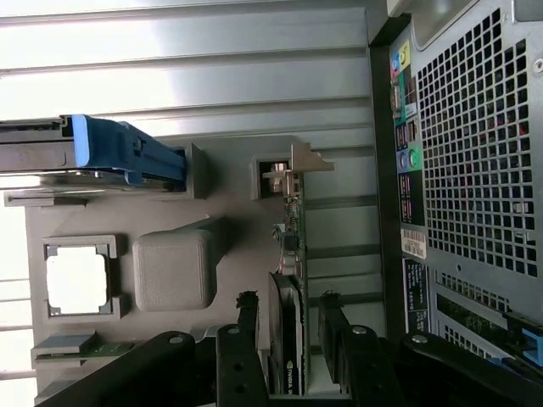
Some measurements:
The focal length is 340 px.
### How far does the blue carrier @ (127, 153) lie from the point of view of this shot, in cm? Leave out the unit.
12.3

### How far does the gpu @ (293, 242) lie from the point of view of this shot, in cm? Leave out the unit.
19.4

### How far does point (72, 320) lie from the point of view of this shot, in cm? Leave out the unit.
24.9

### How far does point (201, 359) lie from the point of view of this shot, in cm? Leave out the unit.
10.2

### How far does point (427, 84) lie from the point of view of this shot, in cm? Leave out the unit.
20.3

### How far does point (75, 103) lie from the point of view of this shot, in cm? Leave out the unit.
26.4

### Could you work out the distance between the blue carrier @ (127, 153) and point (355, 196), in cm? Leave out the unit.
18.9

